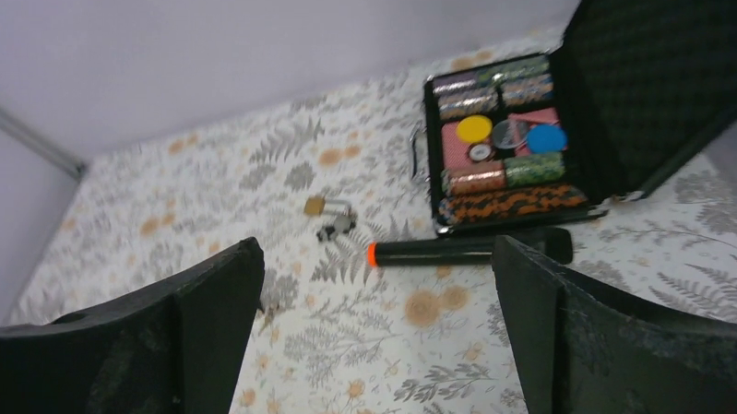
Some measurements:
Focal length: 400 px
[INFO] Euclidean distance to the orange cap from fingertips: 37.0 cm.
